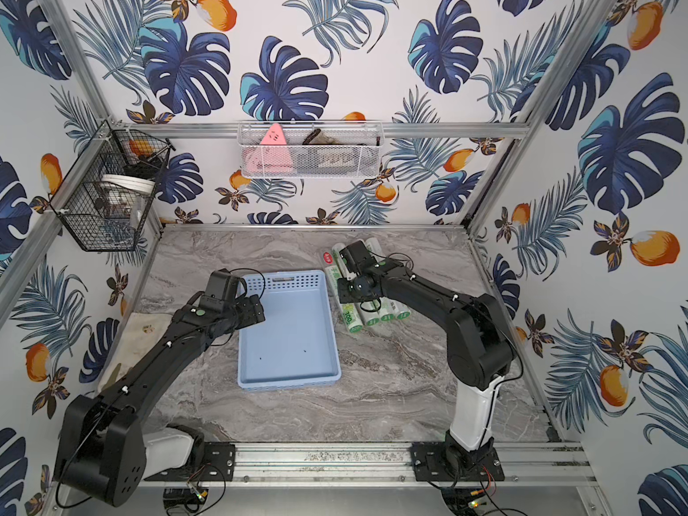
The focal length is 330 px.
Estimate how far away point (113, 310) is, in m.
1.004
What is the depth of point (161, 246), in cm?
118.3
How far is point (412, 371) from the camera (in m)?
0.903
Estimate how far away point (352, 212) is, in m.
1.246
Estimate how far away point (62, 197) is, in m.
0.746
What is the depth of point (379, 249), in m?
1.133
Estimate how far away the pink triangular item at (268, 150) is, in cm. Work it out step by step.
Edges: (268, 128), (268, 173)
Physical size ≈ 12.0 cm
Apparent size = 173 − 128 = 45 px
Distance = focal length × physical size / apparent size = 330 × 12.0 / 45 = 88.0 cm
